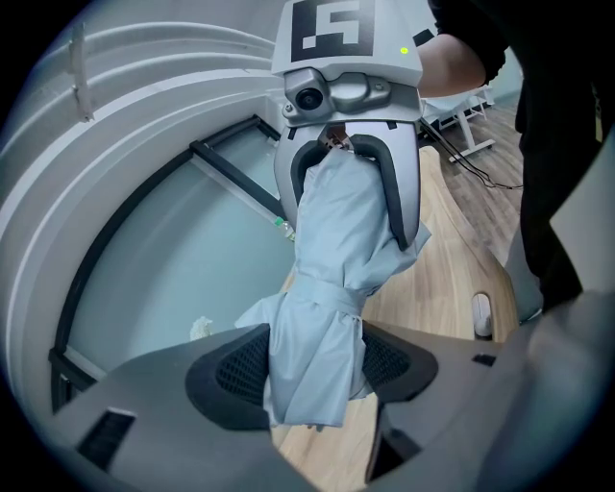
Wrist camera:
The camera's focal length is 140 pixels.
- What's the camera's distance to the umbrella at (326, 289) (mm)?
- 84 mm
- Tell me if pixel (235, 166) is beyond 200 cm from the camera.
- no
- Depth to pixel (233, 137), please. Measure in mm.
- 1021 mm
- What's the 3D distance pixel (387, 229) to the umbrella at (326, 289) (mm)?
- 64 mm
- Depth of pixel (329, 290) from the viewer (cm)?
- 8.4 cm
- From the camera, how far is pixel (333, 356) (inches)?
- 2.6 in
